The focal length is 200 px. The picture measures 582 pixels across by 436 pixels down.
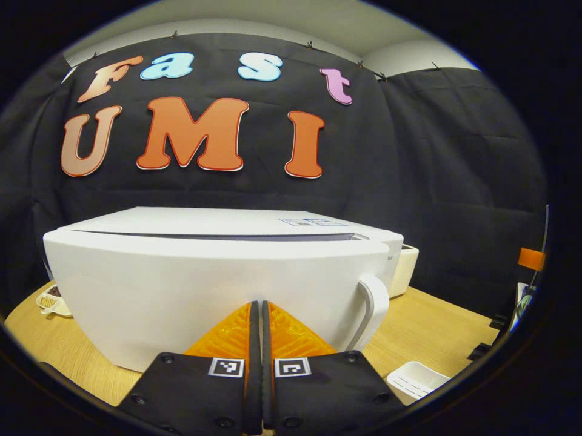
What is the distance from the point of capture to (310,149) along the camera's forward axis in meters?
0.743

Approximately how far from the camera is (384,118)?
926mm

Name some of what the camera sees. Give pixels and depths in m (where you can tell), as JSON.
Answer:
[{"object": "wooden table", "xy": [427, 330]}, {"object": "white tray", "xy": [418, 380]}, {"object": "microwave oven", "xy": [208, 284], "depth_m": 0.114}, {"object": "curved door handle", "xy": [372, 308], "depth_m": 0.124}, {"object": "small dish", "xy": [52, 301]}]

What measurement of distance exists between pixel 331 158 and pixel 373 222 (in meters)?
0.411

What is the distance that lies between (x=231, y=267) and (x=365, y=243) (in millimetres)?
116

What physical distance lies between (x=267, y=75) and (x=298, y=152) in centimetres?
44.0

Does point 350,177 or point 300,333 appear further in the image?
point 350,177

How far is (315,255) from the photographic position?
136mm

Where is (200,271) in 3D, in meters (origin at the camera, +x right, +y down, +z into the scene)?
(-0.057, 0.040, 0.111)

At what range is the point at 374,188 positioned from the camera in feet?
2.986

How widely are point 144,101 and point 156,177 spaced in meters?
0.370

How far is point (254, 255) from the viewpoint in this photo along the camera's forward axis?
0.401 feet

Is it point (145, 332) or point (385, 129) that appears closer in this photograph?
point (145, 332)

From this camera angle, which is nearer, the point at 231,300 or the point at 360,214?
the point at 231,300

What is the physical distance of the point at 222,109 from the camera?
0.570 meters

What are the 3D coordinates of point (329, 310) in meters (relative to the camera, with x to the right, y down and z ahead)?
(0.036, 0.087, 0.145)

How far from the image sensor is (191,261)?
0.108m

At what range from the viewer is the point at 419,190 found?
0.861 meters
